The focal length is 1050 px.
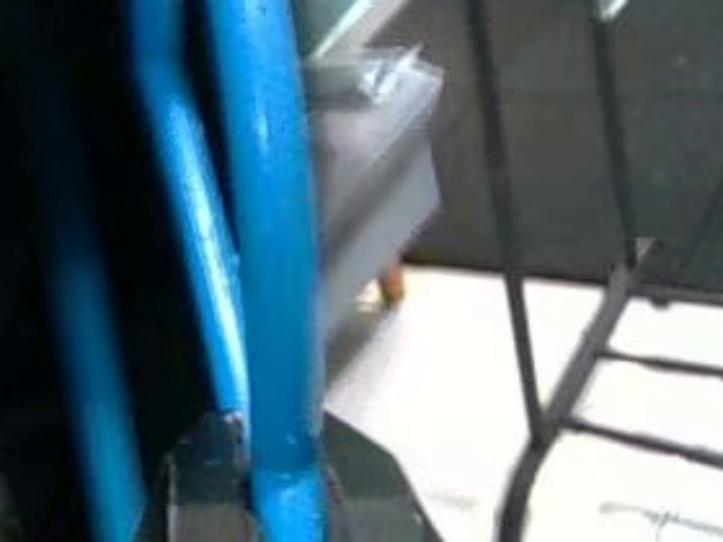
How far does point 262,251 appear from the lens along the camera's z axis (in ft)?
0.268

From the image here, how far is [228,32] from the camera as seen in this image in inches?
3.17

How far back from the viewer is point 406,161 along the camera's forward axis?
1145 mm

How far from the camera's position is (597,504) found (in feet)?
3.621

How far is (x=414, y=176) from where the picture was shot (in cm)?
115.6

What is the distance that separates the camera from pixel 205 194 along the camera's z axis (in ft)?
0.339

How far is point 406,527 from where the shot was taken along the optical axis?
0.267 ft
